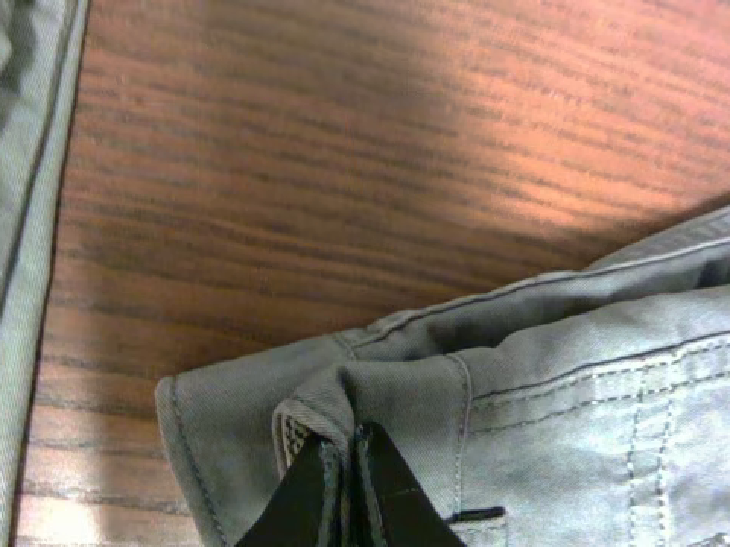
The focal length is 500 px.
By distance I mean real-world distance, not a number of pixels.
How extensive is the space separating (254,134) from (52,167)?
43 millimetres

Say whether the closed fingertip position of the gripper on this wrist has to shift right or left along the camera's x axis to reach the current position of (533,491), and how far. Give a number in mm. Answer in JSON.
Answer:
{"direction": "right", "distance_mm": 46}

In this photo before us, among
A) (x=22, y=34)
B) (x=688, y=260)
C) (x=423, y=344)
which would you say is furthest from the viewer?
(x=688, y=260)

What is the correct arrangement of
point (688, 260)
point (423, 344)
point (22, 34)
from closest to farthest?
1. point (22, 34)
2. point (423, 344)
3. point (688, 260)

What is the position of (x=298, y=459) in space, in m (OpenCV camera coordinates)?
(-0.010, 0.029, 0.075)

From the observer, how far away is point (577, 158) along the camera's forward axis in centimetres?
13.9

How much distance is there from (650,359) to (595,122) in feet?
0.219

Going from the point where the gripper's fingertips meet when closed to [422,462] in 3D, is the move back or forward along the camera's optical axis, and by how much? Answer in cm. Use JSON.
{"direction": "forward", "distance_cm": 1.8}

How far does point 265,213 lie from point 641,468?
117 mm

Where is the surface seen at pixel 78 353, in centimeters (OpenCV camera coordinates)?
(-6.2, 1.7, 10.4)

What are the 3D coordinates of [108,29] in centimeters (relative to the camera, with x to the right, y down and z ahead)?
(-5.7, -5.4, 10.7)

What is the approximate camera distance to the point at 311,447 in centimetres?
7.9

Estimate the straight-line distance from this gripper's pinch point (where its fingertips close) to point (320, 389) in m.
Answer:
0.013

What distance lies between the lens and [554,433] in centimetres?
12.3

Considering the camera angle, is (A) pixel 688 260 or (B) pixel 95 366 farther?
(A) pixel 688 260

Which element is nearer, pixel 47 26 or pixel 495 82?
pixel 47 26

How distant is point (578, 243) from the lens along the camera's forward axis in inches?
5.48

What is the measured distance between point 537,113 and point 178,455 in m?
0.124

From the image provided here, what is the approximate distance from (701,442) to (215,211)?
141 millimetres

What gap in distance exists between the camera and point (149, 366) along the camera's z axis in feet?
0.355

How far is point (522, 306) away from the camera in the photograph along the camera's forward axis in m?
0.129

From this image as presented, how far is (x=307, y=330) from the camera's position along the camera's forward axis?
11.8cm

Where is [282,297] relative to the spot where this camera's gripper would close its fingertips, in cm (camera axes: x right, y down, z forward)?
(-1.6, -2.8, 2.1)

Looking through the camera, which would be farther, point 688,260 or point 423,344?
point 688,260

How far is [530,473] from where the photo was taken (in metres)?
0.123

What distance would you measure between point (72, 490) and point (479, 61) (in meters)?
0.142

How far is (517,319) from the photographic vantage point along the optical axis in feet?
0.422
